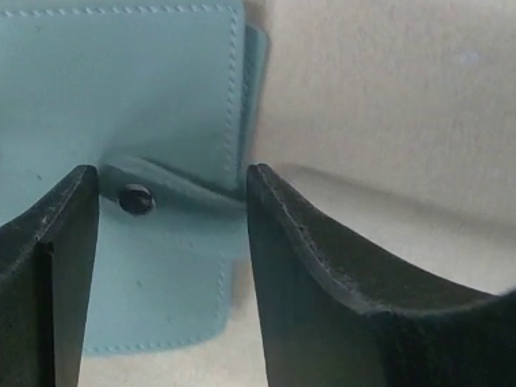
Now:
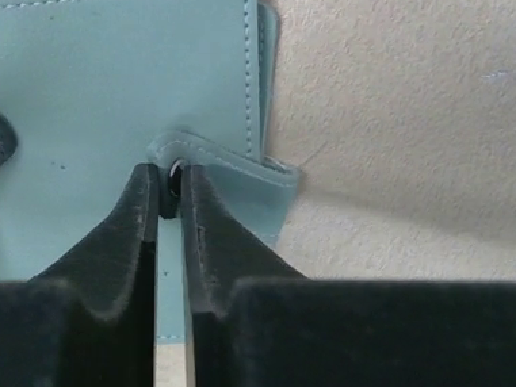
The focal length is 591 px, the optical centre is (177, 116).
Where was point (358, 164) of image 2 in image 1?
[333, 146]
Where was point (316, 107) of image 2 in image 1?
[291, 88]
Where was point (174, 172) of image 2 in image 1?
moved
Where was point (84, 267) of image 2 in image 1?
on the gripper
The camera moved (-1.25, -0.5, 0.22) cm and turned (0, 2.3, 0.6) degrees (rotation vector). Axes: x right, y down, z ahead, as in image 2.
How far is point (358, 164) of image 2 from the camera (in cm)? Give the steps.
In image 1: (333, 146)
Lens distortion: small
With the camera's turn undone = (333, 146) rotated by (0, -2.3, -0.6) degrees = (308, 144)
Parallax in x = 308 − 358 = -50 px
Pixels from centre = 308 − 177 = 131 px
Depth = (focal length × move right − pixels from centre × move ahead) / parallax = (591 × (-1.25) − 131 × 0.22) / (-50) = (-738.75 − 28.82) / (-50) = -767.57 / (-50) = 15.4 cm
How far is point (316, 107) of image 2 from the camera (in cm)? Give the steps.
In image 1: (291, 88)
Lens distortion: small
With the camera's turn undone = (291, 88) rotated by (0, -2.3, -0.6) degrees = (266, 87)
Parallax in x = 266 − 316 = -50 px
Pixels from centre = 266 − 177 = 89 px
Depth = (focal length × move right − pixels from centre × move ahead) / parallax = (591 × (-1.25) − 89 × 0.22) / (-50) = (-738.75 − 19.58) / (-50) = -758.33 / (-50) = 15.2 cm
